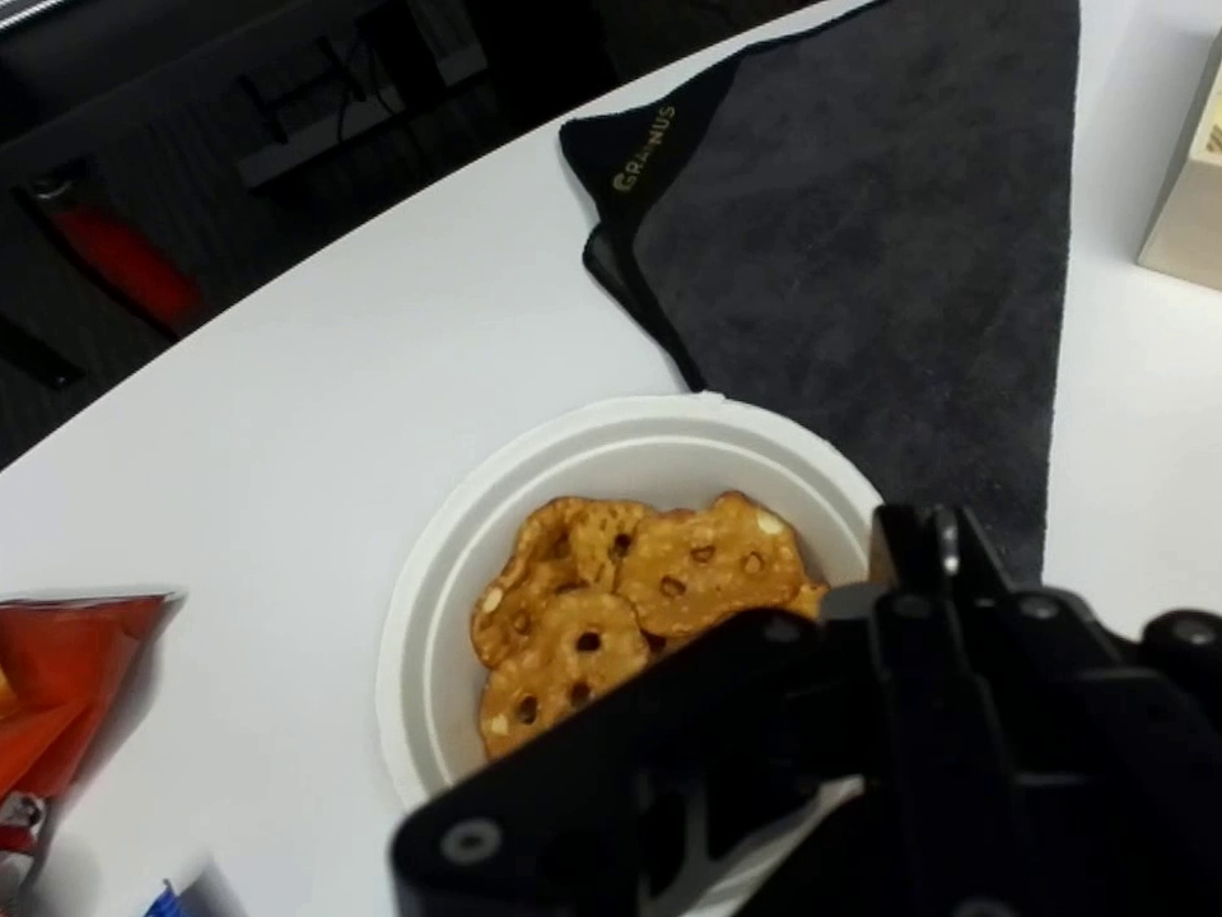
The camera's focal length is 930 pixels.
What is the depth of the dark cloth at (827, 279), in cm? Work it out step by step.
True span: about 18.7 cm
Opposite edges: (589, 267), (1064, 291)
Span in the image = sqrt((1064 - 589)^2 + (291 - 267)^2) = 476 px
Depth = focal length * true span / span in the image = 930 * 18.7 / 476 = 36.5 cm
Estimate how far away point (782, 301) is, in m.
0.36
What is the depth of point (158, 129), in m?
1.48
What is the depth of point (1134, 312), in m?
0.36
